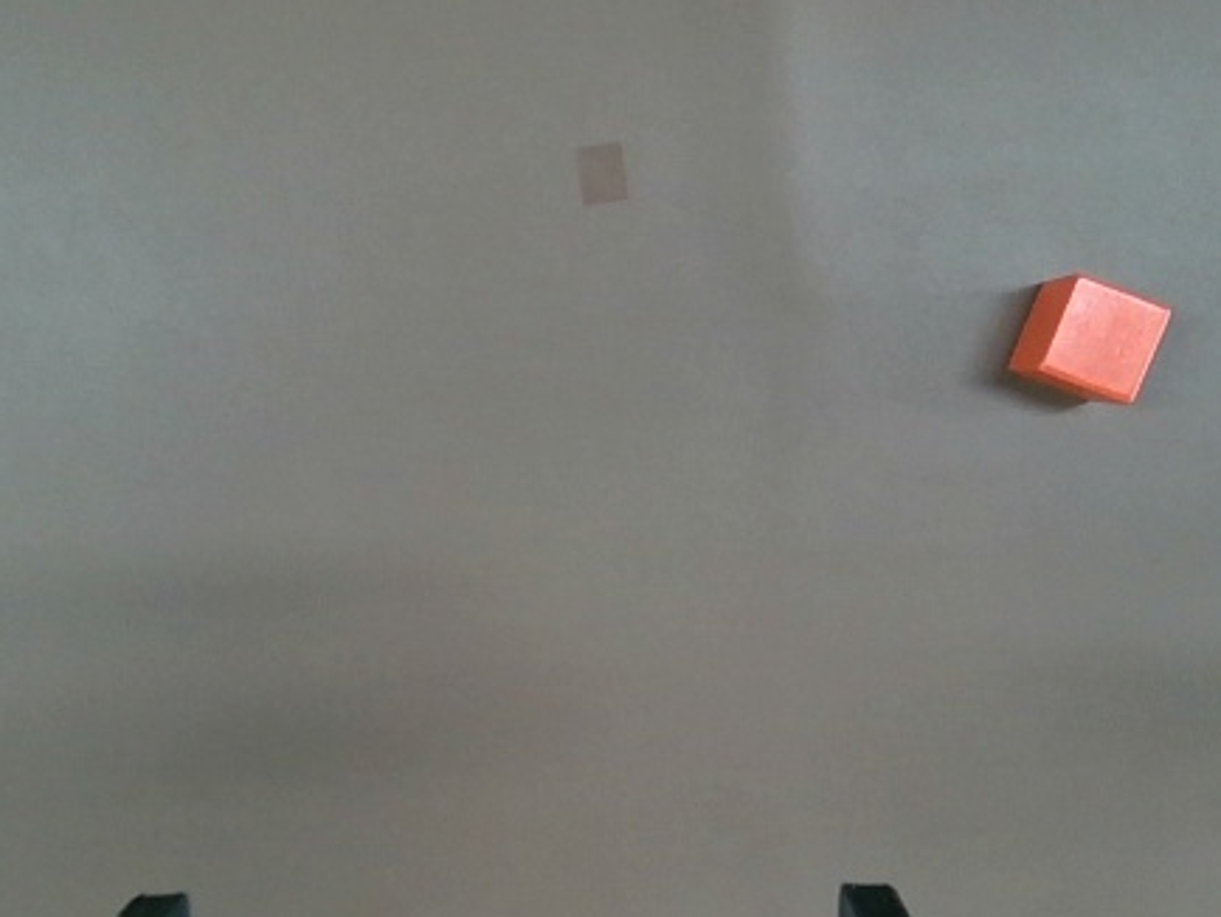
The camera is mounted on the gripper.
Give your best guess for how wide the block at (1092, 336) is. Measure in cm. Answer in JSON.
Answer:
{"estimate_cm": 6.0}
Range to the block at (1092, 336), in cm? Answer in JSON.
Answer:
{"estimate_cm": 51.9}
